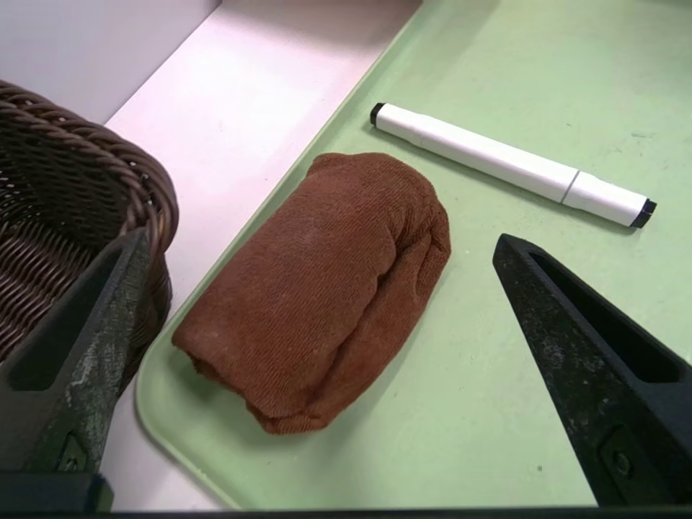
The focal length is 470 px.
Prompt: How wide is the brown cloth at (x=296, y=326) where the fingers would close on it, in cm? Format: JSON
Response: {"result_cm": 8.2}

Prompt: Please, the length of the brown cloth at (x=296, y=326), in cm? Format: JSON
Response: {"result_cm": 12.3}

Prompt: how wide the white marker pen at (x=527, y=170) is, in cm? Format: JSON
Response: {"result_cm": 1.7}

Prompt: In the real world, how long is the white marker pen at (x=527, y=170), in cm? Format: JSON
Response: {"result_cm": 14.9}

